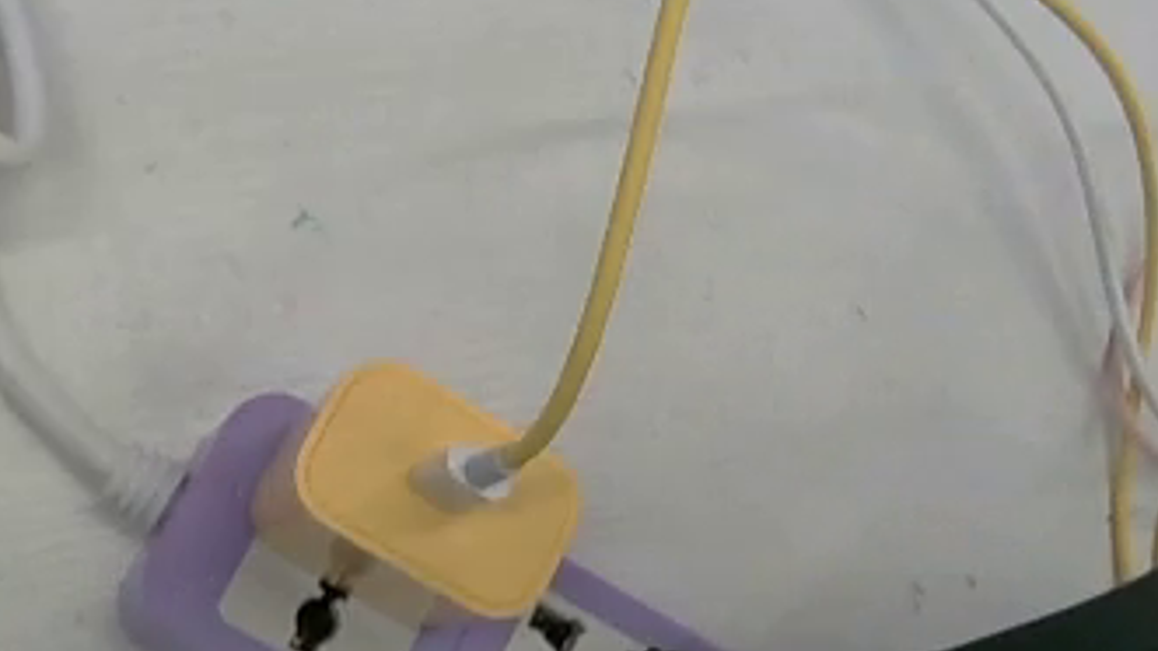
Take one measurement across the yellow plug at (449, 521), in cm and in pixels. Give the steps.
Physical size: about 4.2 cm
Endpoints: (302, 435), (550, 580)
Apparent size = sqrt((550 - 302)^2 + (580 - 435)^2) = 287 px
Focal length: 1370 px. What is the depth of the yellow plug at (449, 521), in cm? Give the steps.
Depth = focal length * physical size / apparent size = 1370 * 4.2 / 287 = 20.0 cm
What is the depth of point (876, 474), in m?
0.307
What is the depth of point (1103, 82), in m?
0.348
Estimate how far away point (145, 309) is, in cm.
26.9
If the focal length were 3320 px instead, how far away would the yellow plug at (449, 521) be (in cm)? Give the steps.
Depth = focal length * physical size / apparent size = 3320 * 4.2 / 287 = 48.6 cm
